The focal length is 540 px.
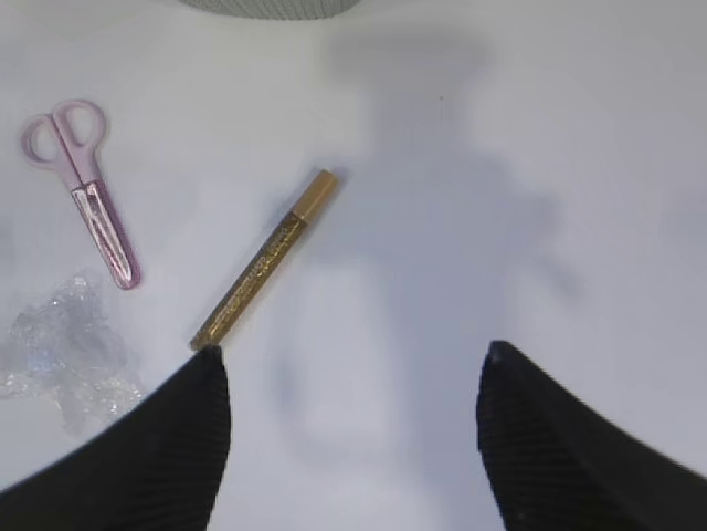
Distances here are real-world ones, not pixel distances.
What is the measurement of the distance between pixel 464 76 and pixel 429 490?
239 mm

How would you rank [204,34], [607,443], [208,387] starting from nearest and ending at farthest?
1. [607,443]
2. [208,387]
3. [204,34]

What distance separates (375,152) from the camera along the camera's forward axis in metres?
0.324

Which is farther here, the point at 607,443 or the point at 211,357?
the point at 211,357

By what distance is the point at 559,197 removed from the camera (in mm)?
314

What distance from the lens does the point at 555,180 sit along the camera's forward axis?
1.034 feet

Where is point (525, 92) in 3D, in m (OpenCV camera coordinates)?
(0.100, -0.090, 0.322)

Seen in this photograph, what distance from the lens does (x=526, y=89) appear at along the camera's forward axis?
1.056ft

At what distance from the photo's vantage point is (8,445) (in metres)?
0.320

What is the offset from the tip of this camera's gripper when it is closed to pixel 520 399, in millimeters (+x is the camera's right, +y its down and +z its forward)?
(30, 1, -27)

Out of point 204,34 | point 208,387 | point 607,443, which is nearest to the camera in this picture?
point 607,443

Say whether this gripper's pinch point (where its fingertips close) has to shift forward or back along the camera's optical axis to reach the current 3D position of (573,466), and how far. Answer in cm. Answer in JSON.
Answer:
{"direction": "back", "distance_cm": 4.7}

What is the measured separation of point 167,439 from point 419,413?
241mm

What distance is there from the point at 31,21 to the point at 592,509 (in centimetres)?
40.5

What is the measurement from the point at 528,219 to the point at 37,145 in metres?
0.301

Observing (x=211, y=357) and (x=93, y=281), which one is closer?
(x=211, y=357)

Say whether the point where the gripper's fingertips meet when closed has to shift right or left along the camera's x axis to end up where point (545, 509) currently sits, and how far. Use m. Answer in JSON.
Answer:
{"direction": "right", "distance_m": 0.031}

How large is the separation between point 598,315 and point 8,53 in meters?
0.393

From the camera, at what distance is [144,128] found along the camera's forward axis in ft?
1.099

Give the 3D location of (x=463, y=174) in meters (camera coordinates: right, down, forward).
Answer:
(0.063, -0.041, 0.319)

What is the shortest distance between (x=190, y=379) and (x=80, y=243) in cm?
26.9

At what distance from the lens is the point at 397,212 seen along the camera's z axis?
32.0 centimetres

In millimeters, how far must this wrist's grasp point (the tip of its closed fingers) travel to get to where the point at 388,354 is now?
195

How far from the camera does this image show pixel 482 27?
0.328m

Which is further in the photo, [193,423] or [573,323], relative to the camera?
[573,323]

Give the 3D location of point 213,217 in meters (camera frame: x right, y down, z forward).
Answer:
(-0.086, -0.016, 0.326)

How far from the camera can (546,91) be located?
32.1 cm
